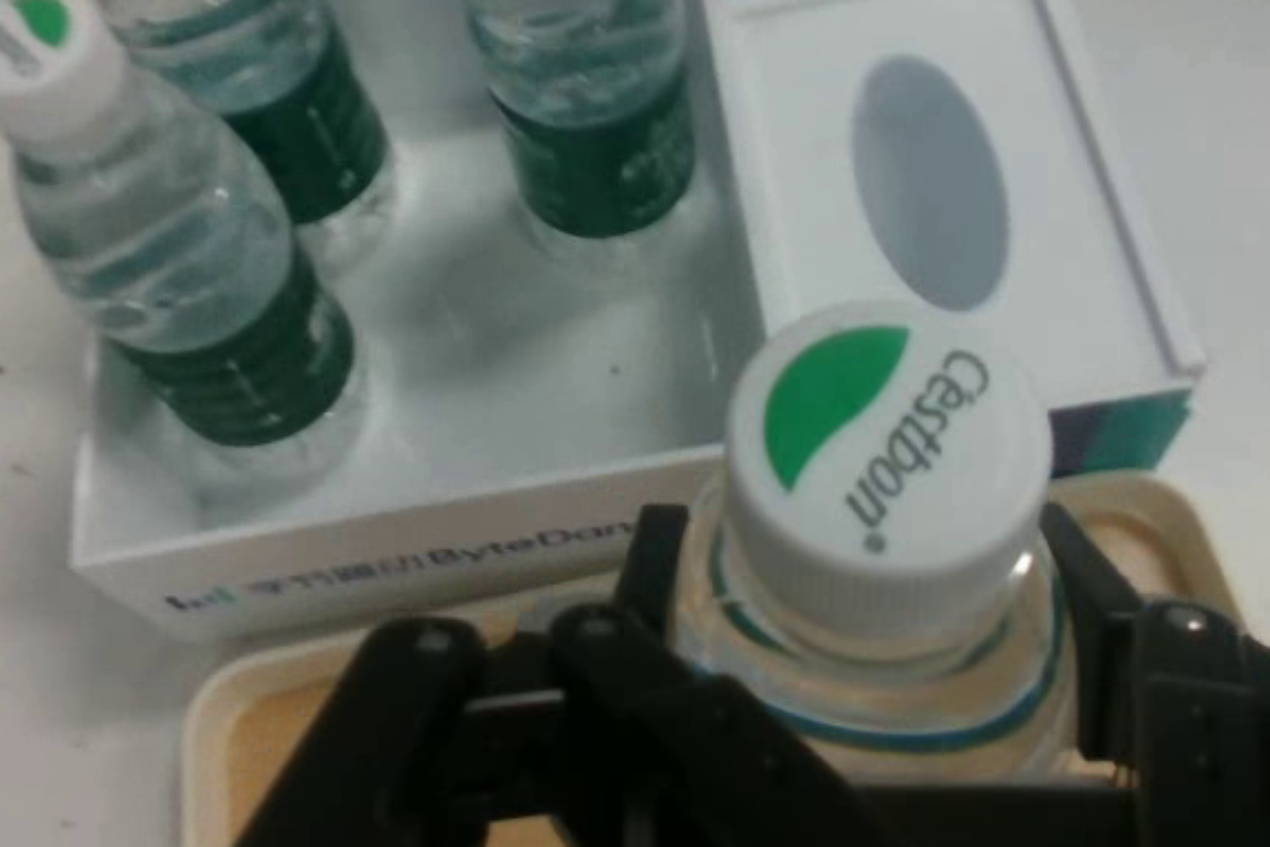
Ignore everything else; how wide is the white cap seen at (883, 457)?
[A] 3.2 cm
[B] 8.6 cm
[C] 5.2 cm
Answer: [A]
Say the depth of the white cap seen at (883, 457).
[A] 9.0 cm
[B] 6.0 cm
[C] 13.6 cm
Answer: [C]
